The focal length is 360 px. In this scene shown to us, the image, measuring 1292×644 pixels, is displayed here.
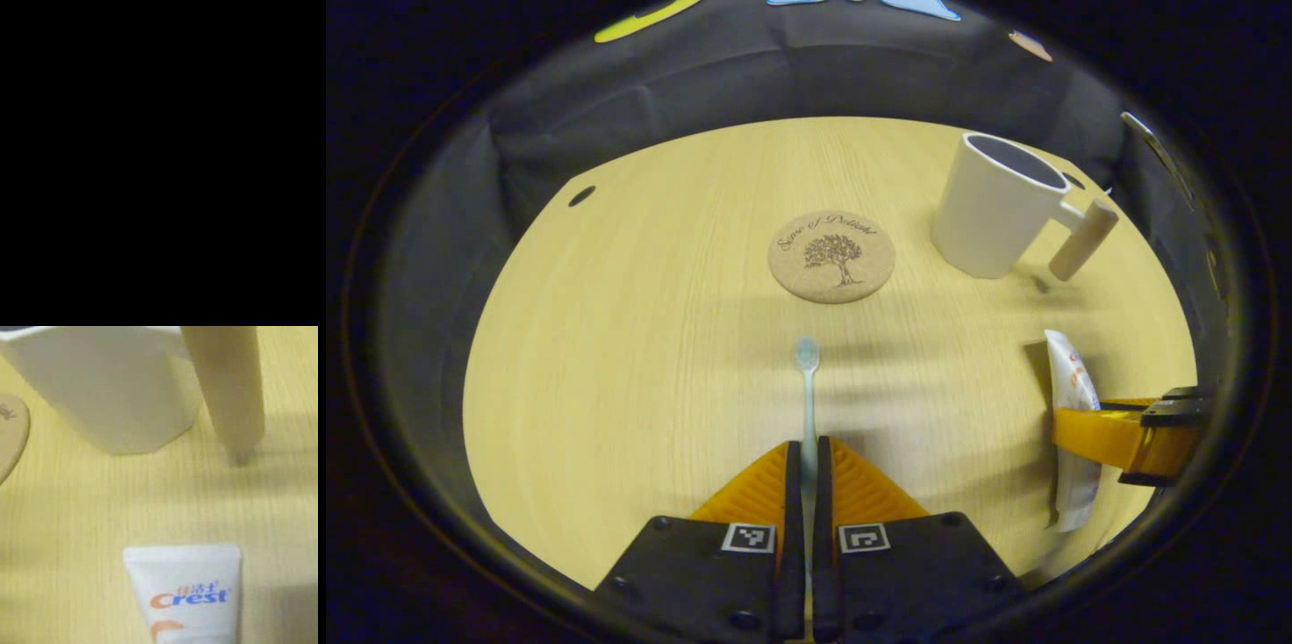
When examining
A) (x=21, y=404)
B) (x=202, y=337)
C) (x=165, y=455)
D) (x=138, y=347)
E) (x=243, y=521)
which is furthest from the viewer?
(x=21, y=404)

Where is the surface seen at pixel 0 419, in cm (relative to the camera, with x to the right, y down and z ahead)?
(-9.9, -4.9, 20.2)

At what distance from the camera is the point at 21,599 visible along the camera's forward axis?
0.152 m

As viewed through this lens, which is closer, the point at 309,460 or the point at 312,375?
the point at 309,460

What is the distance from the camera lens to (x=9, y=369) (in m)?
0.234

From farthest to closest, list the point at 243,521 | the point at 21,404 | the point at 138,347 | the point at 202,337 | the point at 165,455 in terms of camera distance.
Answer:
1. the point at 21,404
2. the point at 165,455
3. the point at 243,521
4. the point at 138,347
5. the point at 202,337

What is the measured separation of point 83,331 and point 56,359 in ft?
0.051

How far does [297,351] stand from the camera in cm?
18.5

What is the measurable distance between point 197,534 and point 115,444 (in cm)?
5.9

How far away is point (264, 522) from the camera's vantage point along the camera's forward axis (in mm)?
142

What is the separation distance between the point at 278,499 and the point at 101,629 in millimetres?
100

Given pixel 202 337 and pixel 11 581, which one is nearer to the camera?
pixel 202 337

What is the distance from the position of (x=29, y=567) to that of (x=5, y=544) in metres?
0.022

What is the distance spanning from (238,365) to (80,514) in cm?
10.9

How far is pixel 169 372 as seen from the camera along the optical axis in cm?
12.5

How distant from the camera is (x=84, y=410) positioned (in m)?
0.133

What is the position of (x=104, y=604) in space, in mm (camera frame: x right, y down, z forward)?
(-25, 57, 142)

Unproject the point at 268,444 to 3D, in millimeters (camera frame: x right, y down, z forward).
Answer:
(51, -22, 158)

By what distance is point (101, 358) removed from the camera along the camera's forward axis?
105mm

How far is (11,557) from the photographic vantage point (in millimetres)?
163

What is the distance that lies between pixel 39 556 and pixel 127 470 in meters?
0.063

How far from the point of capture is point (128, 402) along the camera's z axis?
130mm

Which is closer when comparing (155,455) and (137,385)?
(137,385)
